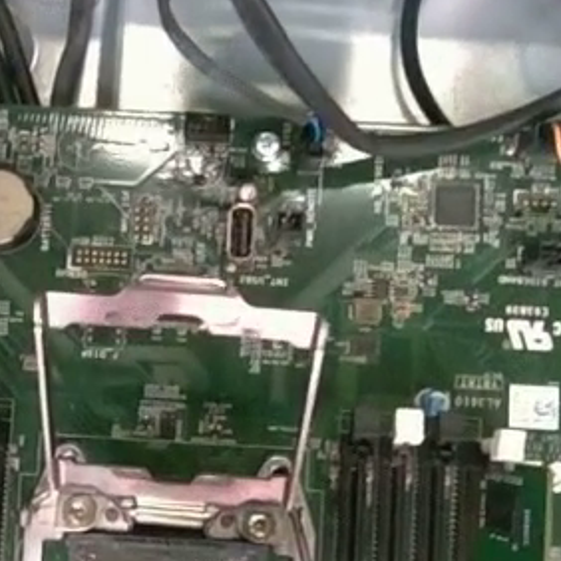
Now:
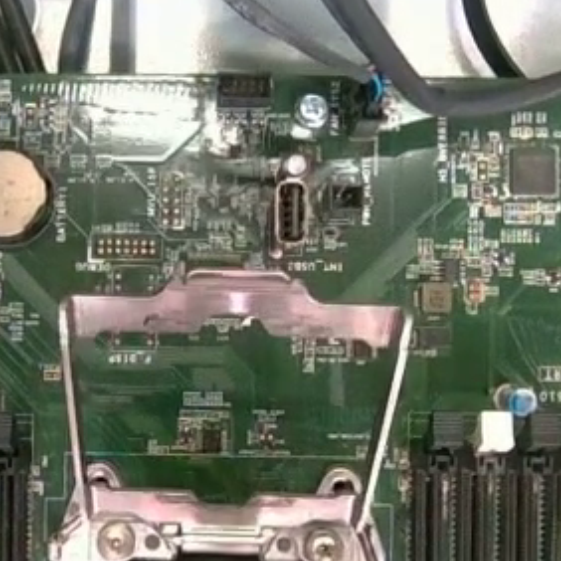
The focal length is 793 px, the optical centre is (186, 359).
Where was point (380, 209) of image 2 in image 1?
[323, 234]
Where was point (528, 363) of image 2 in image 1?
[446, 371]
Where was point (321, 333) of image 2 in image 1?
[257, 334]
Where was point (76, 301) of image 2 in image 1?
[49, 296]
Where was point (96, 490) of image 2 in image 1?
[63, 465]
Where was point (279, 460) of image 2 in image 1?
[226, 448]
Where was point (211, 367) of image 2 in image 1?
[169, 364]
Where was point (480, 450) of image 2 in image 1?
[395, 442]
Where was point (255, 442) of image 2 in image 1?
[205, 431]
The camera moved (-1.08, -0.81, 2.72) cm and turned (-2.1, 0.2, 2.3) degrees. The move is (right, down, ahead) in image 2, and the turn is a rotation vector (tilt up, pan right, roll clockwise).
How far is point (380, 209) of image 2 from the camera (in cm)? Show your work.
Same point in image 1: (323, 234)
Lens distortion: small
Corrected for the turn = (323, 234) rotated by (2.1, -0.2, -2.3) degrees = (315, 199)
Shift in x = 315 − 380 = -65 px
Pixels from centre = 315 − 186 = 129 px
Depth = (focal length × move right − pixels from centre × move ahead) ÷ shift = (793 × (-1.08) − 129 × 2.72) ÷ (-65) = (-856.44 − 350.88) ÷ (-65) = -1207.32 ÷ (-65) = 18.6 cm
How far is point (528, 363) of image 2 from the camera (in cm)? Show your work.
Same point in image 1: (446, 371)
Lens distortion: small
Corrected for the turn = (446, 371) rotated by (2.1, -0.2, -2.3) degrees = (443, 332)
Shift in x = 443 − 528 = -85 px
Pixels from centre = 443 − 186 = 257 px
Depth = (focal length × move right − pixels from centre × move ahead) ÷ shift = (793 × (-1.08) − 257 × 2.72) ÷ (-85) = (-856.44 − 699.04) ÷ (-85) = -1555.48 ÷ (-85) = 18.3 cm
